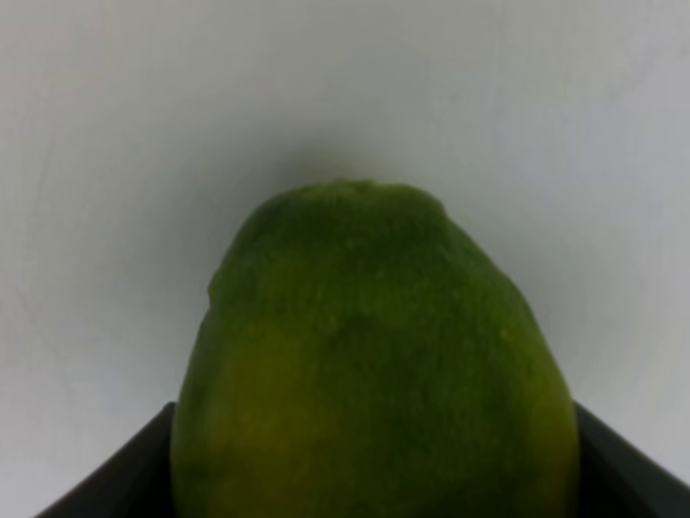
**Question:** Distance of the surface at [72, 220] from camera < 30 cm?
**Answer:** Yes.

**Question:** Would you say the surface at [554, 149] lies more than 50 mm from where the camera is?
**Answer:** Yes.

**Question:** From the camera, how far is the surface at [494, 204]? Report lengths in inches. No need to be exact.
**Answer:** 5 in.

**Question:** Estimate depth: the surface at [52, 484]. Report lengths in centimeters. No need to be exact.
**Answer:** Roughly 15 cm.

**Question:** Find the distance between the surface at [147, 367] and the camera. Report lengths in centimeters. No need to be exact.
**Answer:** Looks like 14 cm.

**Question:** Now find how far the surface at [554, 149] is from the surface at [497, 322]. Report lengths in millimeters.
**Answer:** approx 52 mm

